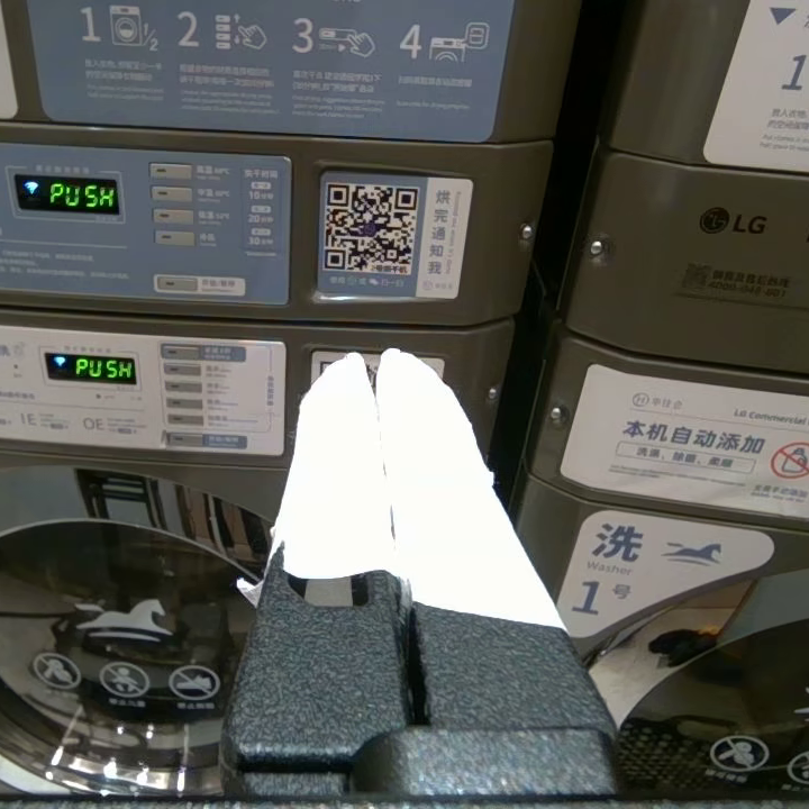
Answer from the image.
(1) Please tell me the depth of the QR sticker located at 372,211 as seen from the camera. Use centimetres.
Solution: Depth: 49.2 cm.
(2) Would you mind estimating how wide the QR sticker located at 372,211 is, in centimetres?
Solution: roughly 6.3 cm
